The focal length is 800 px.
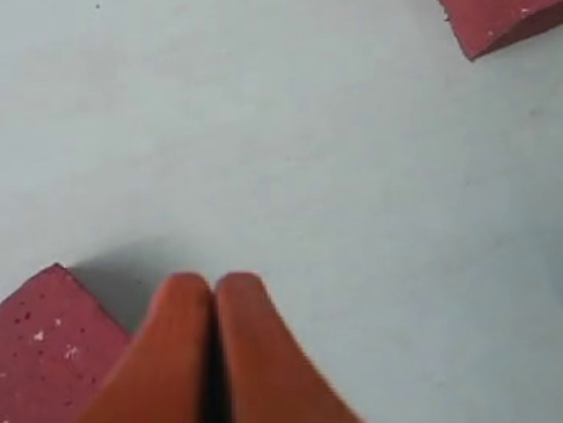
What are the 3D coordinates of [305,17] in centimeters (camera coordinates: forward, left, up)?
(34.5, -1.1, 8.4)

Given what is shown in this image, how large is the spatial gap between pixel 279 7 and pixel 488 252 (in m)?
0.134

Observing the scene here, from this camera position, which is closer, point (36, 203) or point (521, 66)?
point (36, 203)

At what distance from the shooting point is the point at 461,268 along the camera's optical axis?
0.341 meters

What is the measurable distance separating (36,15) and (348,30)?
0.440ft

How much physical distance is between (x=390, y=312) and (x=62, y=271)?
13.6 cm

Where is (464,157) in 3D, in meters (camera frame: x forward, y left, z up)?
(0.349, -0.077, 0.023)

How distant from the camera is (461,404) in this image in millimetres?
332

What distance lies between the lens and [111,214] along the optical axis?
1.039 feet

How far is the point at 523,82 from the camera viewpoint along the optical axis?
360mm

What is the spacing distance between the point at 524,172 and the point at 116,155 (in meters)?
0.172

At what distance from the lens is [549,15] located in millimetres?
332

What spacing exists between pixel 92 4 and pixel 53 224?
0.311ft

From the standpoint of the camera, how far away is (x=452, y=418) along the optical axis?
0.330 metres

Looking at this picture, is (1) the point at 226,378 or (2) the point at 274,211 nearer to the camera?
(1) the point at 226,378

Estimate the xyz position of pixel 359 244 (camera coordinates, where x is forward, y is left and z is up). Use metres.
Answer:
(0.334, -0.031, -0.013)

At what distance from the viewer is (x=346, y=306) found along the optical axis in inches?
12.96

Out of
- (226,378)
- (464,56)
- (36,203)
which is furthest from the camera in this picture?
(464,56)

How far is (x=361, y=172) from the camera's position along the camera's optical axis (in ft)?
1.112

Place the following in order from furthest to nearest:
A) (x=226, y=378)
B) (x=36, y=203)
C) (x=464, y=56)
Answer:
1. (x=464, y=56)
2. (x=36, y=203)
3. (x=226, y=378)

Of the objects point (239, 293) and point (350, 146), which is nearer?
point (239, 293)

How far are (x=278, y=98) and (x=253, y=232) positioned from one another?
0.058 meters

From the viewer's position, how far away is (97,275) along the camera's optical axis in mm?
312
